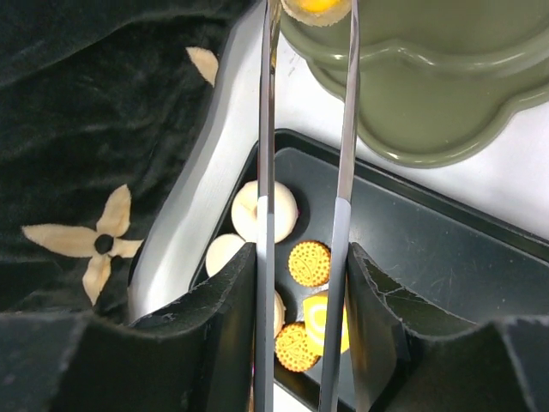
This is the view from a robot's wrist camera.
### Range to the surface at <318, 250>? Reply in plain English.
The camera is separated from the surface at <318, 250> by 0.382 m.

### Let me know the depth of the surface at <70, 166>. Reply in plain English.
From where the picture was taken, the surface at <70, 166> is about 0.375 m away.

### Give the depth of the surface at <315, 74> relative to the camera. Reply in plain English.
The depth of the surface at <315, 74> is 0.408 m.

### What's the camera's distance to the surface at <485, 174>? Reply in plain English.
Seen from the camera, the surface at <485, 174> lies at a depth of 0.329 m.

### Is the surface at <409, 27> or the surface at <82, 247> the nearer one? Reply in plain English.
From the camera's viewpoint, the closer of the surface at <409, 27> and the surface at <82, 247> is the surface at <409, 27>.

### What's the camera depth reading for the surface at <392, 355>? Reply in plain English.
The camera sees the surface at <392, 355> at a depth of 0.062 m.

